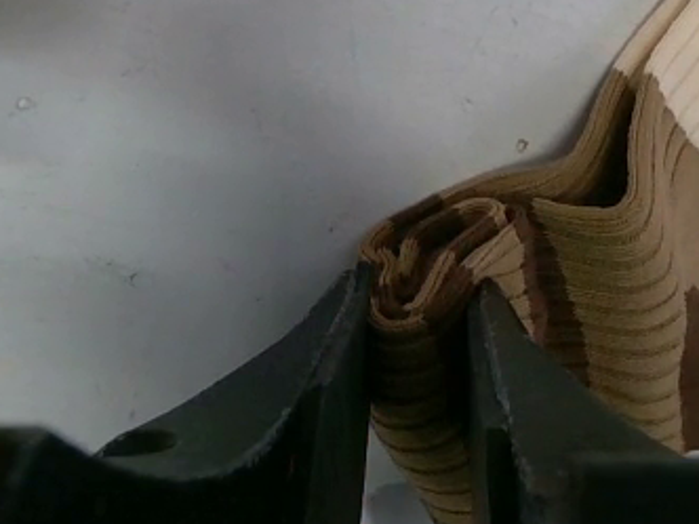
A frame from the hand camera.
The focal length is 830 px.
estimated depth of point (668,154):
17.1 centimeters
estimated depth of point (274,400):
9.2 centimeters
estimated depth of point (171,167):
13.6 centimeters
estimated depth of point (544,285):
16.5 centimeters
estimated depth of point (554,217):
15.6 centimeters
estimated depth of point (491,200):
15.4 centimeters
